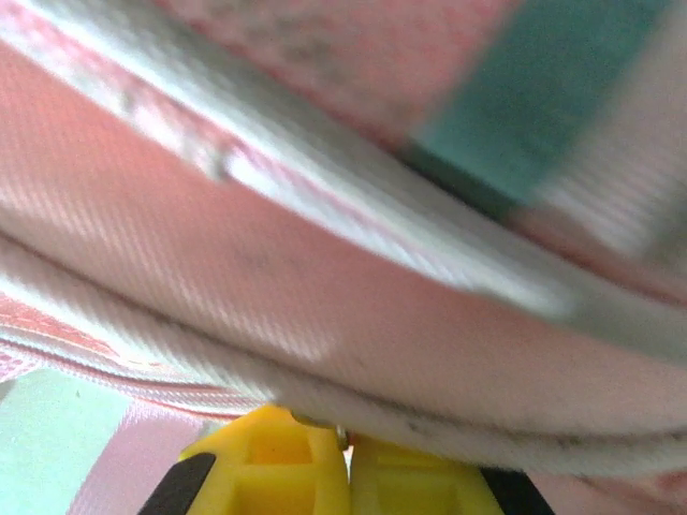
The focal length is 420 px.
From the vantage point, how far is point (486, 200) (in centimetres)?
5.3

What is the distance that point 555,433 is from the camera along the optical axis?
63mm

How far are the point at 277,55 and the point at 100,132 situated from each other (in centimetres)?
2.4

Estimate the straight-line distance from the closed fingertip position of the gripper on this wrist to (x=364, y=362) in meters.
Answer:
0.04

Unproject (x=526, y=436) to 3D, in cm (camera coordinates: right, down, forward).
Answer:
(2.8, 2.7, 6.2)

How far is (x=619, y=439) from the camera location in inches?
2.56

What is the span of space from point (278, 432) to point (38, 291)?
0.140ft

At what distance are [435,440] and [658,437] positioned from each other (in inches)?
1.47

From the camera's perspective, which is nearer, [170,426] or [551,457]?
[551,457]

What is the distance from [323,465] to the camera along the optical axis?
0.201 feet

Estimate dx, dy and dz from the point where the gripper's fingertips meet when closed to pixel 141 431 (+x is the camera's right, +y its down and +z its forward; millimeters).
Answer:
(-68, 25, 46)

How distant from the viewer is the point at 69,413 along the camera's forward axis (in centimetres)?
14.1

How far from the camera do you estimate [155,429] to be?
139 millimetres

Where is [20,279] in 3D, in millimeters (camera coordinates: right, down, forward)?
(-41, 3, 54)

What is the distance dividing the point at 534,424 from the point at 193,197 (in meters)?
0.06

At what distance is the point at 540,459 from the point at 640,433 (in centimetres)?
1.8

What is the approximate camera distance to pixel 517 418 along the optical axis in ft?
0.20

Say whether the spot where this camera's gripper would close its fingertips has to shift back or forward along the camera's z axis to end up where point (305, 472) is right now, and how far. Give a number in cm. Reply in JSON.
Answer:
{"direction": "back", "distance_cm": 3.4}

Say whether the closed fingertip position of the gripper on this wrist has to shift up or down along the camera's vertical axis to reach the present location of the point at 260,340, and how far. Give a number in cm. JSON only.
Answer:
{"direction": "up", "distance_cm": 2.2}

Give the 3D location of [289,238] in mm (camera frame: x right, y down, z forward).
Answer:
(-7, -2, 56)

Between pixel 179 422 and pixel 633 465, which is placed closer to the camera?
pixel 633 465

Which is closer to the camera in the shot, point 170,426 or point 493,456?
point 493,456

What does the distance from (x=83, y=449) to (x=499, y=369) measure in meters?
0.15

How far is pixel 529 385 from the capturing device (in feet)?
0.20

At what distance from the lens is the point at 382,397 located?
60mm
